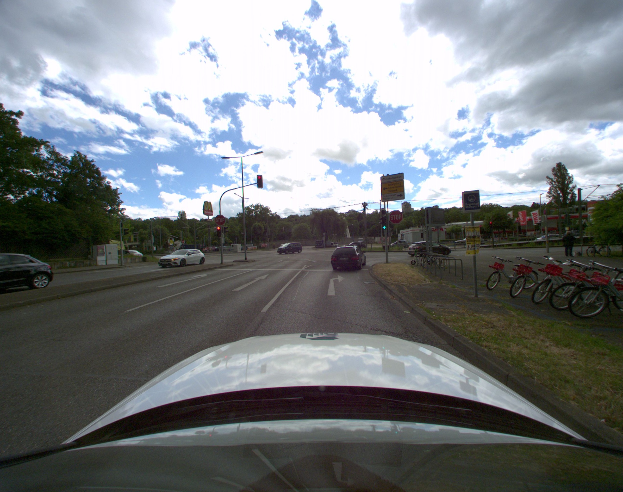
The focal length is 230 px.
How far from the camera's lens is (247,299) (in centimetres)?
675

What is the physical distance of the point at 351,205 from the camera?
1417 inches

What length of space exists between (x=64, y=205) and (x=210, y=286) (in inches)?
875

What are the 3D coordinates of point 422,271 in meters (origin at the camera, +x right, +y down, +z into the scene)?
(5.65, 1.38, 12.37)

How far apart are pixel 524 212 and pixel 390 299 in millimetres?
68985

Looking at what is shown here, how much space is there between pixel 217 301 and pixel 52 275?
829cm

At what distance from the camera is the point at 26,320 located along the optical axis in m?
4.91

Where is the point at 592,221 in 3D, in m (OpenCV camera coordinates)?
(19.51, -1.63, 16.43)

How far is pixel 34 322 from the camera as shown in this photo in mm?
4753

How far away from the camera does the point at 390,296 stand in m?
6.92

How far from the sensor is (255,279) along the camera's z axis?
1072cm

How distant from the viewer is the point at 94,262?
64.0 feet

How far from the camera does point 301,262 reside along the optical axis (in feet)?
67.3

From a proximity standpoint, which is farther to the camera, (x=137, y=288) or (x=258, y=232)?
(x=258, y=232)

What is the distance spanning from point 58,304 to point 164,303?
8.94 feet

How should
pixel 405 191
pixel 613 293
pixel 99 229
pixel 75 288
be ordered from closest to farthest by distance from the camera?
pixel 613 293 → pixel 75 288 → pixel 405 191 → pixel 99 229

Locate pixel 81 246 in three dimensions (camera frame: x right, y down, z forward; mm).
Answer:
(-19861, 151, 19738)

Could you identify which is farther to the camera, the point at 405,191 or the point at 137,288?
the point at 405,191

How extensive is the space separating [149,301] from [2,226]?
1807 centimetres

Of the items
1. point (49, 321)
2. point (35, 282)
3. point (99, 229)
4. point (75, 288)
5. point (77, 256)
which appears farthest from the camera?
point (99, 229)

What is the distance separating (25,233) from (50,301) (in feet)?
51.3

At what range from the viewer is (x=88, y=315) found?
204 inches
